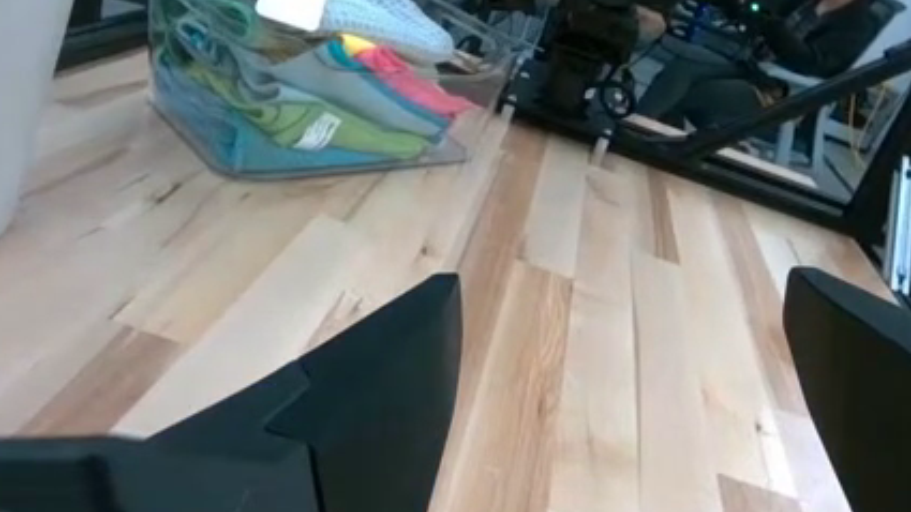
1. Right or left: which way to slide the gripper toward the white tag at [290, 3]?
My answer: left.
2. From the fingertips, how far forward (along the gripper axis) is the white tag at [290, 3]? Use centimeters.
Approx. 32.4 cm.
